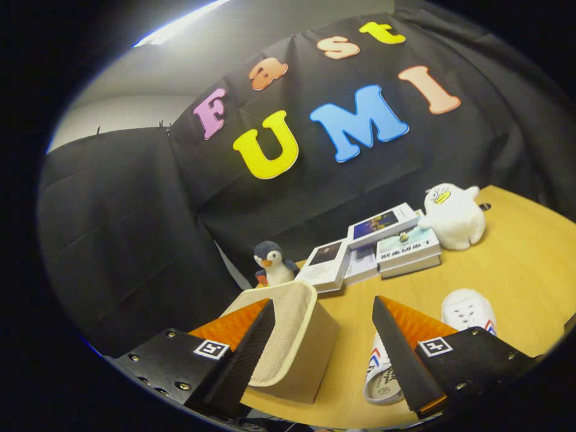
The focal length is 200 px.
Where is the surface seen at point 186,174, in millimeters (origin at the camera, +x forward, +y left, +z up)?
(1166, 684, 311)

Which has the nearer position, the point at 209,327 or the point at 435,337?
the point at 435,337

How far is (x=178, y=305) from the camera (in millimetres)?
835

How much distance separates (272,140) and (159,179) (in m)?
0.730

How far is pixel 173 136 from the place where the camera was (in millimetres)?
1155

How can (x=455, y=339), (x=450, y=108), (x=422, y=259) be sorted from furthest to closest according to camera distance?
(x=450, y=108) > (x=422, y=259) > (x=455, y=339)

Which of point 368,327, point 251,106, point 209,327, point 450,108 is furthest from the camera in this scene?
point 251,106

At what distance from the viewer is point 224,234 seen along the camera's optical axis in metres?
1.204

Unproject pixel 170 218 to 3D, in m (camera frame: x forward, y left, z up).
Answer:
(1.010, 0.699, -0.006)

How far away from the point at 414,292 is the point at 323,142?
2.524 feet

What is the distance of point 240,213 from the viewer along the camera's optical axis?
1120 mm

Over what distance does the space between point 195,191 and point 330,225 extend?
34.48 inches

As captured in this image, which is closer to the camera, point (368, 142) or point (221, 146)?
point (368, 142)

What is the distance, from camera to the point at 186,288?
92.9 centimetres

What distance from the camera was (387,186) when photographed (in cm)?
77.1

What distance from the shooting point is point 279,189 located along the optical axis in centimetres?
98.4

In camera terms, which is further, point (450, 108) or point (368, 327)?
point (450, 108)

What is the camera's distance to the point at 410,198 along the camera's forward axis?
28.97 inches

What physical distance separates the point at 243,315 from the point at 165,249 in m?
1.050

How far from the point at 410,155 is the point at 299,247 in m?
0.756

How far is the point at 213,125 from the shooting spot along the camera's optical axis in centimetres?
102.7

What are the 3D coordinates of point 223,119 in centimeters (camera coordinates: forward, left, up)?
(99.1, 40.8, 64.8)

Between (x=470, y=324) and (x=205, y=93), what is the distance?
1.655 meters
